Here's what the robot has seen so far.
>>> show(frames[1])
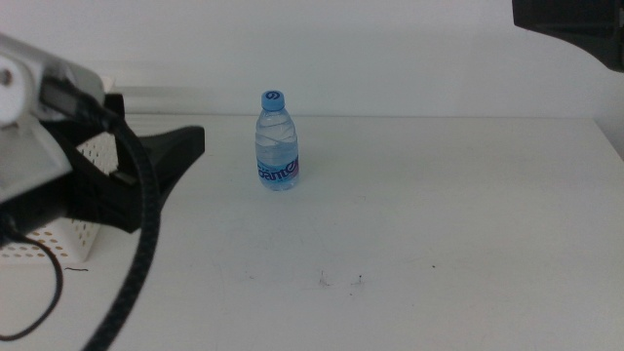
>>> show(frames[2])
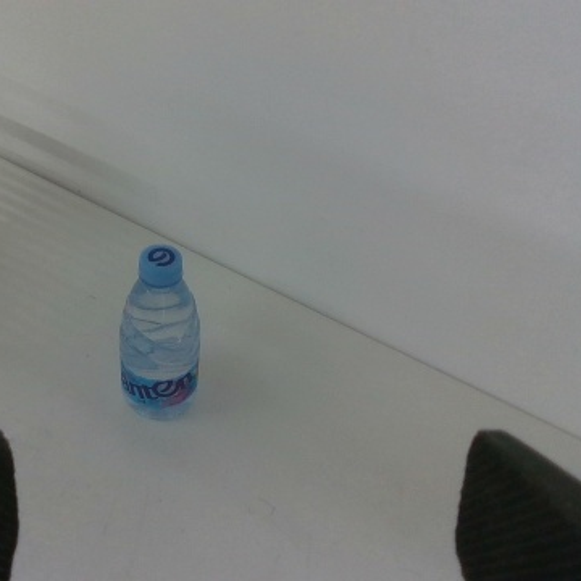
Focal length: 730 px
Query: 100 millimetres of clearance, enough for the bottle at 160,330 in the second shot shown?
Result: Yes.
